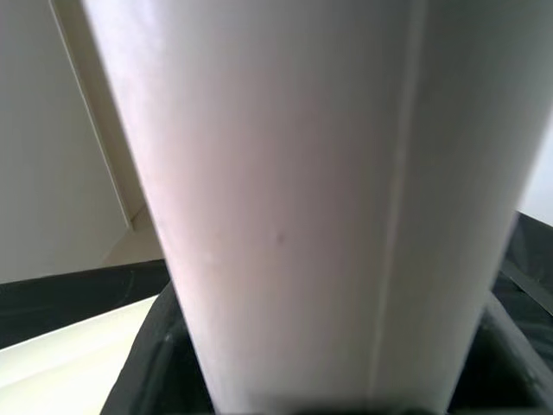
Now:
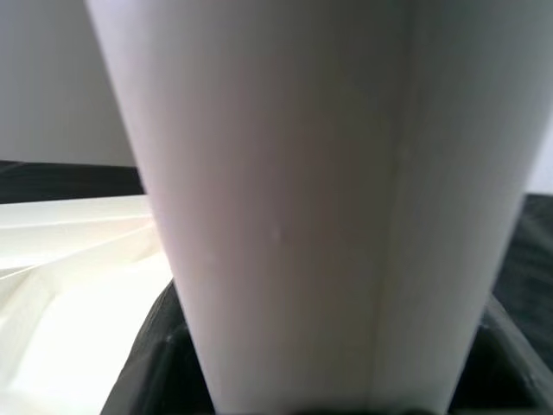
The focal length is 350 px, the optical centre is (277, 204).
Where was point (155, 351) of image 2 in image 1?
on the gripper
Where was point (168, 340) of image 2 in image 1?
on the gripper
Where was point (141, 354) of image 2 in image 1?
on the gripper
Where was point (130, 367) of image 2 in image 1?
on the gripper
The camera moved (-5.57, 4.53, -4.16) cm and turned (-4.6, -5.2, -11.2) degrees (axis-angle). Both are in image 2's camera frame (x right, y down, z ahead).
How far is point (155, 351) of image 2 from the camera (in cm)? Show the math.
In image 1: it moves with the camera, so can't triangulate
Estimated depth: about 6.0 cm
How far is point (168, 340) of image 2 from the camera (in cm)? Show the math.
In image 1: it moves with the camera, so can't triangulate
Estimated depth: about 6.1 cm
